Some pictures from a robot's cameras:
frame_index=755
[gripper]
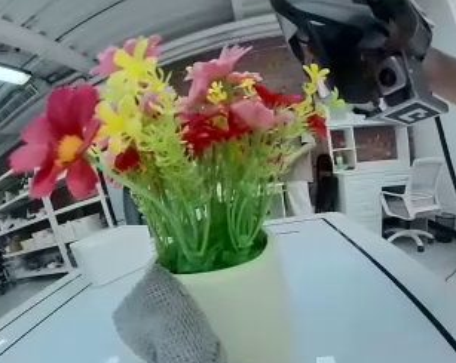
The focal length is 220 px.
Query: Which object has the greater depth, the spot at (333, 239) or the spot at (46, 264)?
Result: the spot at (46, 264)
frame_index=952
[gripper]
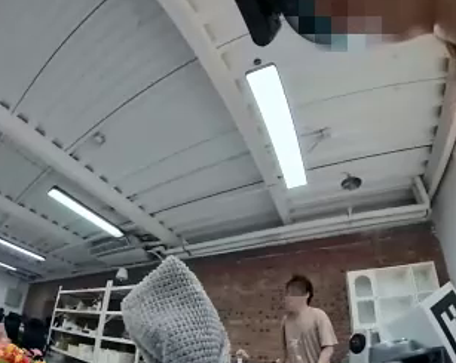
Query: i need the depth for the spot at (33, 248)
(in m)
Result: around 4.494 m
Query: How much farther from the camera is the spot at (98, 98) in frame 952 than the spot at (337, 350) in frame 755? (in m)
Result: 1.867 m
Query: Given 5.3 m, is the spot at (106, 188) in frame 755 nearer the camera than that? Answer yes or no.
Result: yes
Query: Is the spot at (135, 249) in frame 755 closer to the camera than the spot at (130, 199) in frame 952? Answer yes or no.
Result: yes
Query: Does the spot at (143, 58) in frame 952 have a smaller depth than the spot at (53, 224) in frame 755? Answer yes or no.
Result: yes
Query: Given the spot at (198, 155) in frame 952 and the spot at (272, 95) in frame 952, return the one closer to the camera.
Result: the spot at (272, 95) in frame 952
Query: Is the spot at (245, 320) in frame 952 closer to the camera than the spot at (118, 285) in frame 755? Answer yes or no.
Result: no
